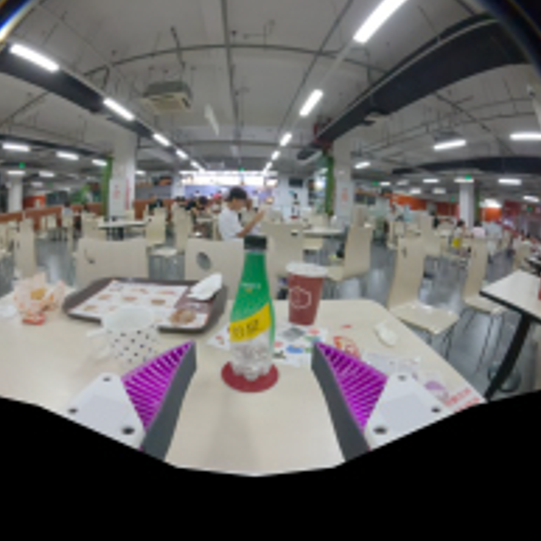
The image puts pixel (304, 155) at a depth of 719 cm.
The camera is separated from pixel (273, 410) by 29 cm.
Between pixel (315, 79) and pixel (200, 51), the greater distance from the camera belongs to pixel (315, 79).
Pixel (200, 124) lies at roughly 581 cm from the camera.
